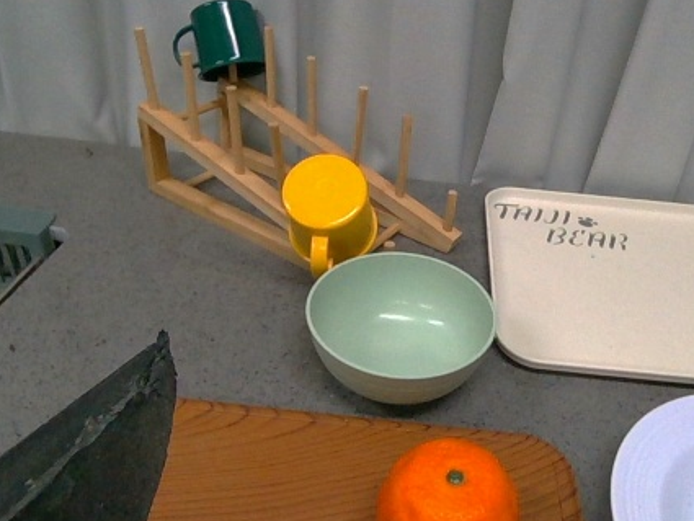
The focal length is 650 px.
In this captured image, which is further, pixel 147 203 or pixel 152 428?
pixel 147 203

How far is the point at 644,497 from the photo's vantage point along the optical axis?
14.91 inches

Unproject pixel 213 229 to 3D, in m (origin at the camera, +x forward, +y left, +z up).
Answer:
(0.665, 0.134, 0.031)

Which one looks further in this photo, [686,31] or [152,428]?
[686,31]

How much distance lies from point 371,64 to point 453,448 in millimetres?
470

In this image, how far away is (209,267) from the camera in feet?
2.003

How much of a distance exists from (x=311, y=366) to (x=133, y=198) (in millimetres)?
326

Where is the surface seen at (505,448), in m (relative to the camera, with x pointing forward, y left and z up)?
(0.426, -0.104, -0.124)

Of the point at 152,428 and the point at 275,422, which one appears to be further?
the point at 275,422

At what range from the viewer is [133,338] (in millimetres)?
527

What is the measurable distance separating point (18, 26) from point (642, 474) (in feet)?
2.515

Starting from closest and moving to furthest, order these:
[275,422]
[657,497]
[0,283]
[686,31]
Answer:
[657,497] → [275,422] → [686,31] → [0,283]

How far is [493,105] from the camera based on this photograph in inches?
27.33

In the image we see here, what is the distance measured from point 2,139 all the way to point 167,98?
231mm

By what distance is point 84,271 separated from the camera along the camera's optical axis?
0.601 meters

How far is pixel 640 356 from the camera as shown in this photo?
0.516m

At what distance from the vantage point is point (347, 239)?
526mm

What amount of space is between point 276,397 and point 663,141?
49.0 cm

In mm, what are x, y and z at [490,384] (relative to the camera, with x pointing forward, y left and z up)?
(490, -109, -94)

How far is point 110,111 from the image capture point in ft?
2.665

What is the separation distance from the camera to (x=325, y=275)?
19.58 inches

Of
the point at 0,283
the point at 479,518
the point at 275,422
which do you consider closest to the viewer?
the point at 479,518

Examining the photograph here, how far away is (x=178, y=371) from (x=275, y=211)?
6.72 inches
